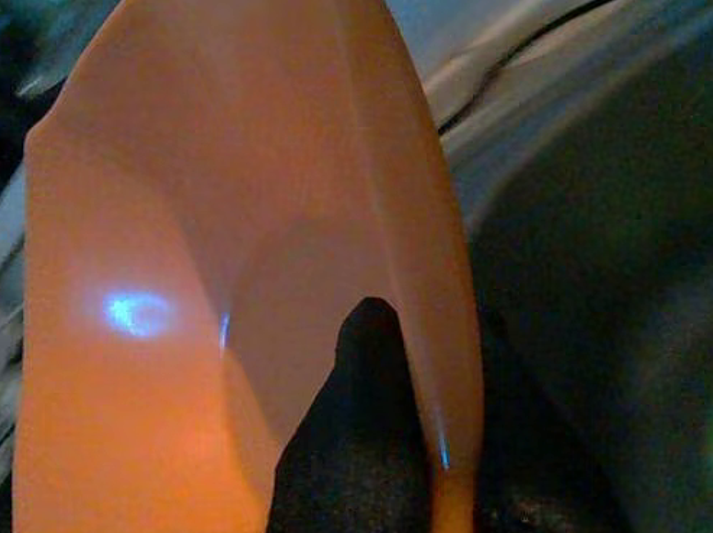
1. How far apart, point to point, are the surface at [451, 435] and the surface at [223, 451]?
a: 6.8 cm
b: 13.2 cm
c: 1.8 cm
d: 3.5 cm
b: 13.2 cm
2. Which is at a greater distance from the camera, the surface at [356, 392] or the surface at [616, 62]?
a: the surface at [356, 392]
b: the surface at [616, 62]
b: the surface at [616, 62]
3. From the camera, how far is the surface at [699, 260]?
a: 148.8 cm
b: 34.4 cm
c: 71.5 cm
b: 34.4 cm
